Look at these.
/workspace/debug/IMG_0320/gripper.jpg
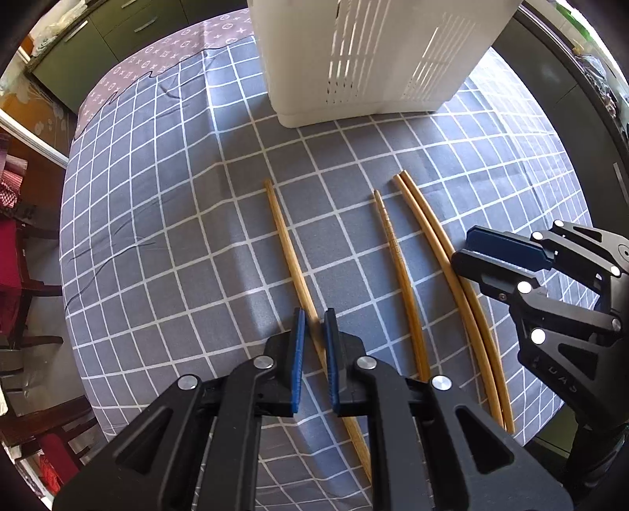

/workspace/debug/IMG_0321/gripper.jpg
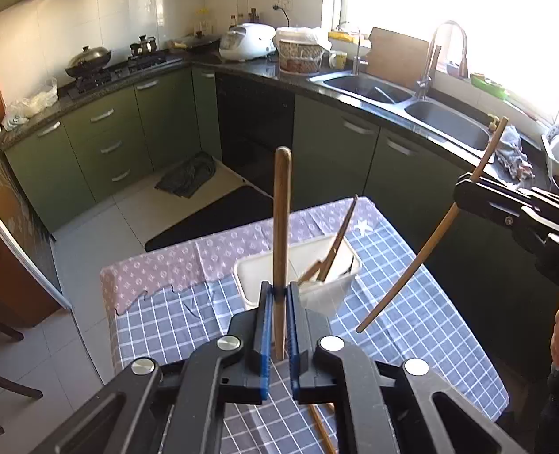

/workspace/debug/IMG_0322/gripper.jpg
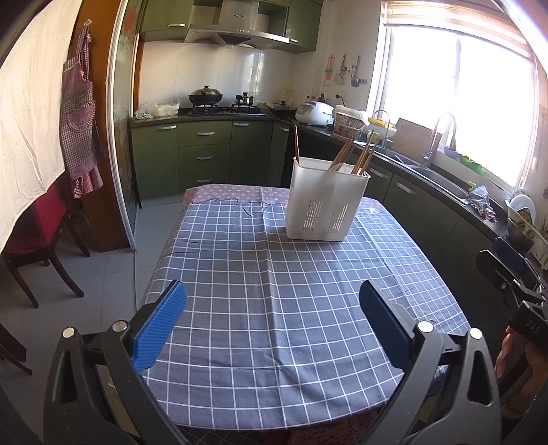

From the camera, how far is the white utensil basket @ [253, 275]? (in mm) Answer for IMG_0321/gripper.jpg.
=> 321
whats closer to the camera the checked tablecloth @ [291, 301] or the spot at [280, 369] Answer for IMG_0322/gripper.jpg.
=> spot at [280, 369]
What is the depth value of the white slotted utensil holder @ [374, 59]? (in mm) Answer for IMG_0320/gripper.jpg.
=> 90
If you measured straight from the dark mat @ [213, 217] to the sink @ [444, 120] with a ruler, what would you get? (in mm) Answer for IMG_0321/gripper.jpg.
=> 1349
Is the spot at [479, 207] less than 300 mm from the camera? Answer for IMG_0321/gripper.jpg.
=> yes
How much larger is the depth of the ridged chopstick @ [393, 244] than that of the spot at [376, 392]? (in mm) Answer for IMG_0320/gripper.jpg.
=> 71
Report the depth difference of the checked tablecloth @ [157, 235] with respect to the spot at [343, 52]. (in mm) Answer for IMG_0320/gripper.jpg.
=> 50
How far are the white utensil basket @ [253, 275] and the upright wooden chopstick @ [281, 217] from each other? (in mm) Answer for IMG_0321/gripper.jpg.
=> 222
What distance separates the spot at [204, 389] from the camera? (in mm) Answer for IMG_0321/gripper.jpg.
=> 60
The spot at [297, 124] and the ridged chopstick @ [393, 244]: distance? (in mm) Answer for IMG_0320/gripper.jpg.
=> 97
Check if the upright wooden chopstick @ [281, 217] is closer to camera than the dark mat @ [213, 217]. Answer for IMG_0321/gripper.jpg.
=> yes
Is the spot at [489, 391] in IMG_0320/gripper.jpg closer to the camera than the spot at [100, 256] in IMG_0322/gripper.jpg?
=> yes
